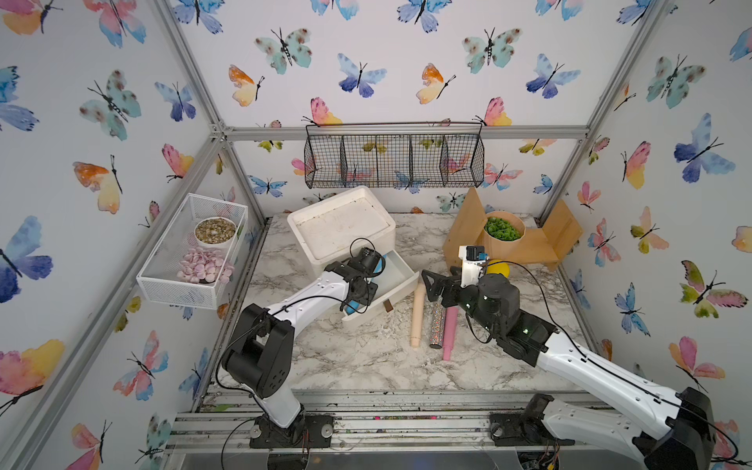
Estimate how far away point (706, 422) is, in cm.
40.3
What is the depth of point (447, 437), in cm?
74.6
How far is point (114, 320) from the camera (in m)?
0.546
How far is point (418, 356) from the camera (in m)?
0.878
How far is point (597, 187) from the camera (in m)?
0.962
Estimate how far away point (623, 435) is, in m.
0.491
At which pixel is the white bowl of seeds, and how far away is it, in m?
(211, 231), 0.735 m
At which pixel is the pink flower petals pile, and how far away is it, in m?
(200, 265), 0.637 m
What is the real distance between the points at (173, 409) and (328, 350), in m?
0.392
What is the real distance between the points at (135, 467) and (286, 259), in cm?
66.0
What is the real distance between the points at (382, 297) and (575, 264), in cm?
74.8
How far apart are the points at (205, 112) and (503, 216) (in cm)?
97.1
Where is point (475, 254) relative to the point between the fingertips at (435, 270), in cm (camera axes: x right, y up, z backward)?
6.4, 4.2, 12.0
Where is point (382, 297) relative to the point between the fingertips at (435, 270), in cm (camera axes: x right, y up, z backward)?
-13.4, -8.4, -10.4
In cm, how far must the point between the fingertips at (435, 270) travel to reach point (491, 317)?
19.5
